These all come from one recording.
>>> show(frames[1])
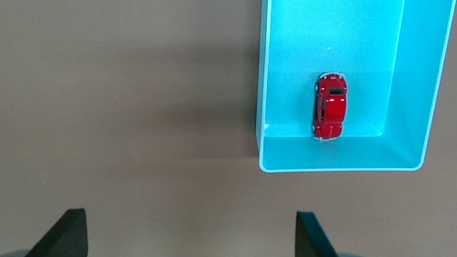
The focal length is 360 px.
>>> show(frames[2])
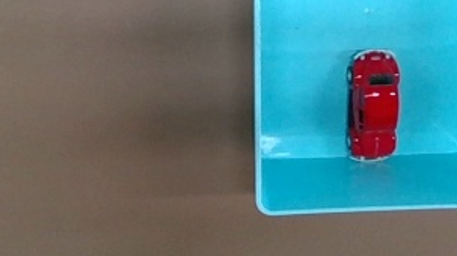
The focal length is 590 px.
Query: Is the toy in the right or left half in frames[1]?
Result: right
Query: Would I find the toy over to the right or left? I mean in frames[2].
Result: right
